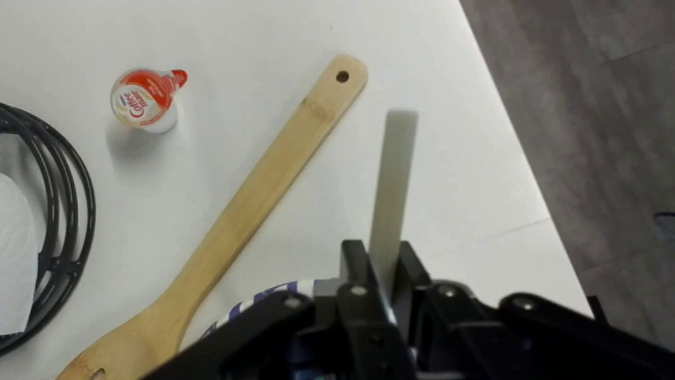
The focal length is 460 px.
Flicking between left and right images of a stereo camera here, which would appear to jump less: the creamer cup or the pale handle?
the creamer cup
Suppose a tracker confused the two and placed the pale handle at the creamer cup's location. In the image, is its error toward the right or left?
left
If the pale handle were exchanged with the creamer cup, would the pale handle have to travel rightward in the camera's view?
no
Making a collage where they overlap and the real depth order is kept, which of the pale handle or the creamer cup goes behind?
the creamer cup
